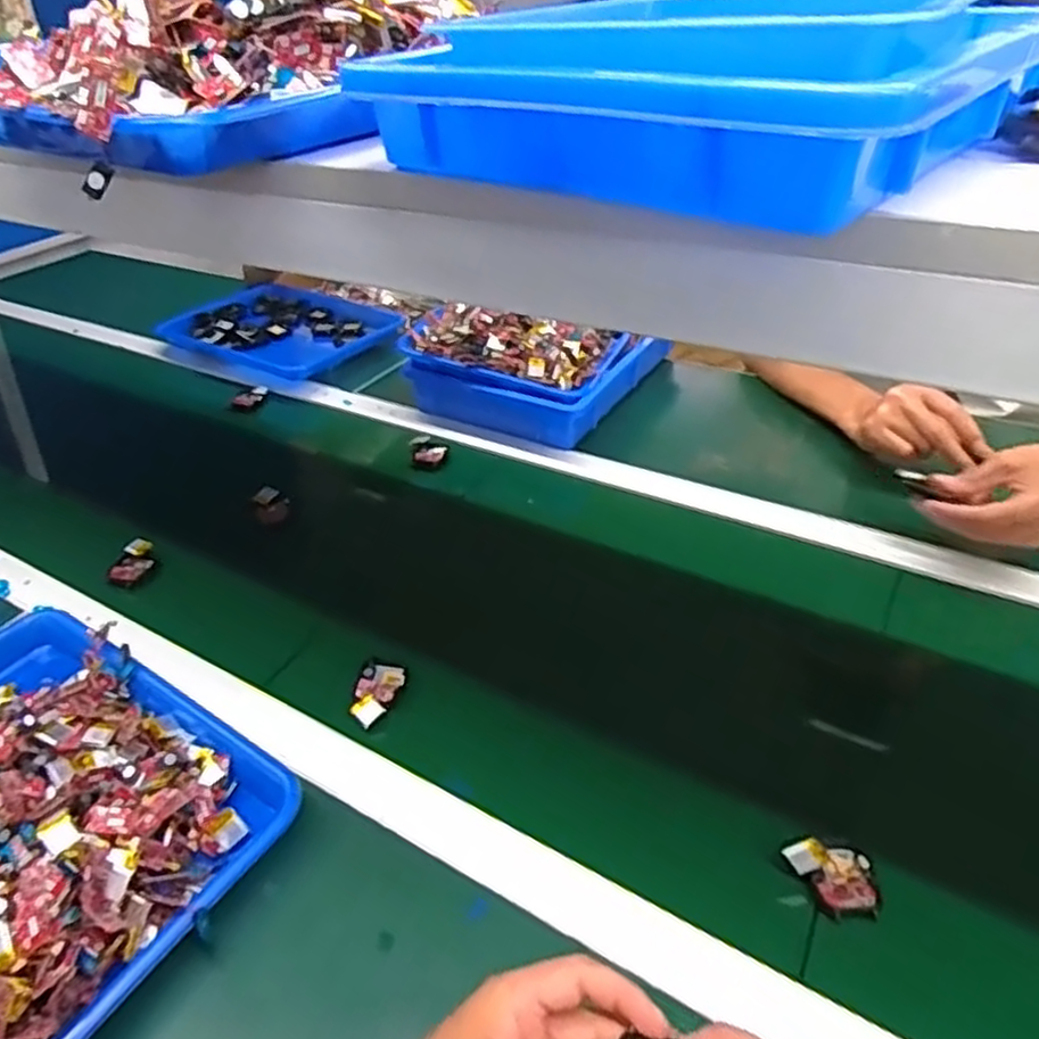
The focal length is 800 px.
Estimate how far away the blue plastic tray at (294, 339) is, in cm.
126.5
